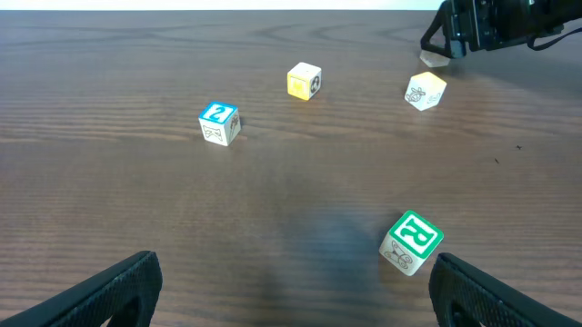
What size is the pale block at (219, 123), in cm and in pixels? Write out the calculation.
Real size ~ 4.3 cm
Endpoints: (199, 119), (240, 127)
Size in the image = sqrt((240 - 199)**2 + (127 - 119)**2) = 42 px
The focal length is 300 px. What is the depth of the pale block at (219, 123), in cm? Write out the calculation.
Distance from the camera = focal length * real size / size in the image = 300 * 4.3 / 42 = 30.7 cm
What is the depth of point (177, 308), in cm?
20.1
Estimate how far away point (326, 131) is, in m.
0.323
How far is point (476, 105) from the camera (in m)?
0.357
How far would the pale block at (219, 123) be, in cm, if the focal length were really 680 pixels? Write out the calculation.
Distance from the camera = focal length * real size / size in the image = 680 * 4.3 / 42 = 69.6 cm
